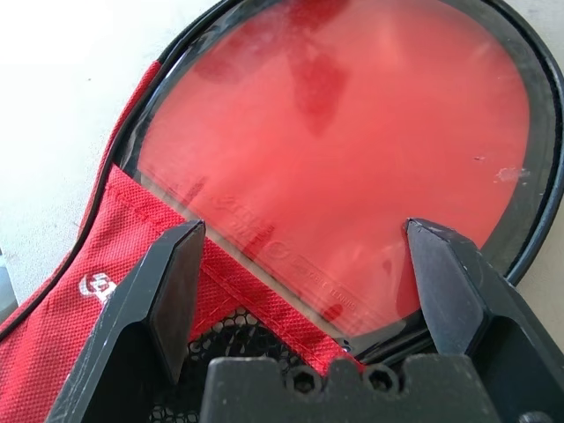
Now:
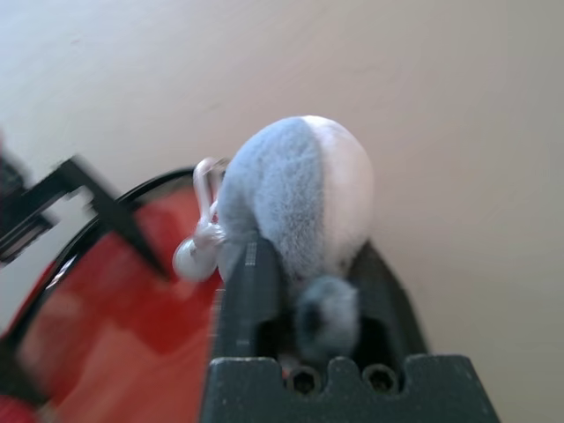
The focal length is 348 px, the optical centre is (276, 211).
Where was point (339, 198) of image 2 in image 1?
out of view
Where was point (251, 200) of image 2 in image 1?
out of view
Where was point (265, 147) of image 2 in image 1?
out of view
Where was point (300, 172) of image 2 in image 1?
out of view
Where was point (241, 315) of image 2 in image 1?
on the gripper
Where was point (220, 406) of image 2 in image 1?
on the gripper
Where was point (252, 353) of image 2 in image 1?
on the gripper
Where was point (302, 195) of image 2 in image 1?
out of view
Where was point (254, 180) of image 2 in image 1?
out of view
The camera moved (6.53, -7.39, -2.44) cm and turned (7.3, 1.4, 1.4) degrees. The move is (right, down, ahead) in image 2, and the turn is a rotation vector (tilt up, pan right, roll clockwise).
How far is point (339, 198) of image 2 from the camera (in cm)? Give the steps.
In image 1: out of view, so can't triangulate
Estimated depth ≈ 9.6 cm
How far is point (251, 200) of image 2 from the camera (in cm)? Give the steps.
In image 1: out of view, so can't triangulate
Estimated depth ≈ 11.4 cm
